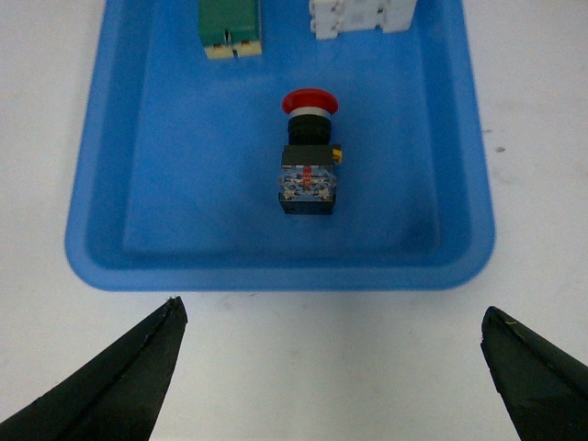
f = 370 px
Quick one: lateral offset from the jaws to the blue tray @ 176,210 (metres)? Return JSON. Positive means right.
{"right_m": -0.093}

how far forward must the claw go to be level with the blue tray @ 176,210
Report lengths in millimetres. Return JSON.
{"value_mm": 157}

